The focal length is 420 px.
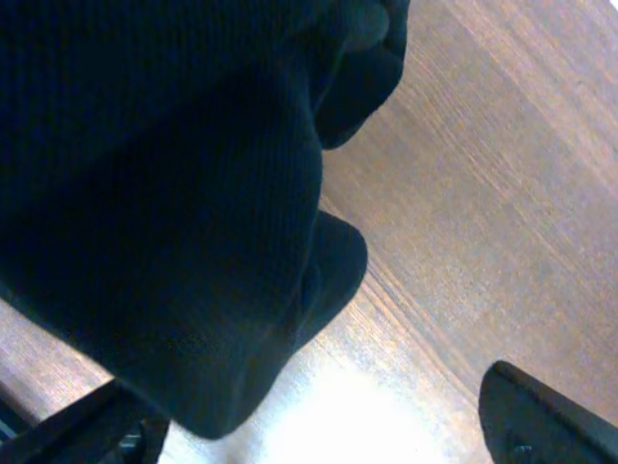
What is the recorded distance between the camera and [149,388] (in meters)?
0.070

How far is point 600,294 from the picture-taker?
446 mm

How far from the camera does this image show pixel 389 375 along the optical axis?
43.2cm

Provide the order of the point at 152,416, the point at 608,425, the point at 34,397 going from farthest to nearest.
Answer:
the point at 34,397
the point at 152,416
the point at 608,425

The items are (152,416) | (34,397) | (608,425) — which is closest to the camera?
(608,425)

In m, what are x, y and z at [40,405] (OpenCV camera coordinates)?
(-0.260, 0.168, 0.412)

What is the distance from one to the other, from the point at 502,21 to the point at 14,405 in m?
0.632

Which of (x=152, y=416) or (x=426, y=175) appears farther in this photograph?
(x=426, y=175)

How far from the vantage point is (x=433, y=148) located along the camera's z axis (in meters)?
0.434

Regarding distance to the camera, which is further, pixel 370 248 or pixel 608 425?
pixel 370 248

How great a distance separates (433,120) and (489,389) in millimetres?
387

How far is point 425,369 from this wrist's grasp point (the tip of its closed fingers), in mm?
376

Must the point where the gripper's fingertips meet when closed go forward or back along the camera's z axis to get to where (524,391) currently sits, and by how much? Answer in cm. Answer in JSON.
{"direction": "back", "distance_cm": 2.0}

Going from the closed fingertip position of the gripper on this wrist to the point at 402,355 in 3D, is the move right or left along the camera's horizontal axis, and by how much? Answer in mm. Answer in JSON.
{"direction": "right", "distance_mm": 95}

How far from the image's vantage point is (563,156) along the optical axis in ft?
1.452

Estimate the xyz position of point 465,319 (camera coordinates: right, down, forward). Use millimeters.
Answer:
(167, 92, 437)

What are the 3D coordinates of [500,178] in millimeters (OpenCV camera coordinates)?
(205, -57, 439)

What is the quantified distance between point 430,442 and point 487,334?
5.08 inches

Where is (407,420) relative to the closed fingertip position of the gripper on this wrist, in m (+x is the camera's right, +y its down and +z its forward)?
(0.100, 0.163, 0.338)

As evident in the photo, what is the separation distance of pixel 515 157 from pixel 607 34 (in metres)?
0.176

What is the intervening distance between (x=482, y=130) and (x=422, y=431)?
0.324 m

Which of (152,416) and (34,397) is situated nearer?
(152,416)

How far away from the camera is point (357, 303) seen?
0.429 metres

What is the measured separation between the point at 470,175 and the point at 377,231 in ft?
0.382

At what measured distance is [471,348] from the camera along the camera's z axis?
437 millimetres

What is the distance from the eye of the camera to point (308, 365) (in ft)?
1.400

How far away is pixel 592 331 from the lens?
446 mm
